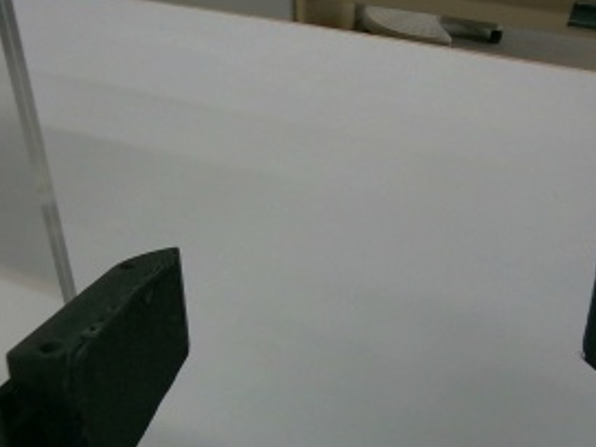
- Between pixel x=408, y=373 and pixel x=483, y=69, which is at greater depth?
= pixel x=483, y=69
- Which one is farther, camera-wise: pixel x=570, y=257 or pixel x=498, y=125?
= pixel x=498, y=125
- Next, the distance between pixel x=220, y=101 and pixel x=570, y=257. I need it in centimeters. Just the number.
= 27.0
- What's the camera depth reading for pixel x=136, y=141, in centimeters? Just the number.
= 33.9
- Is pixel x=533, y=152 nearer to the point the photo was taken from than pixel x=220, y=101?
= yes
- How far is pixel x=483, y=69 from pixel x=533, y=152, in centimeters? Just the number.
= 13.4
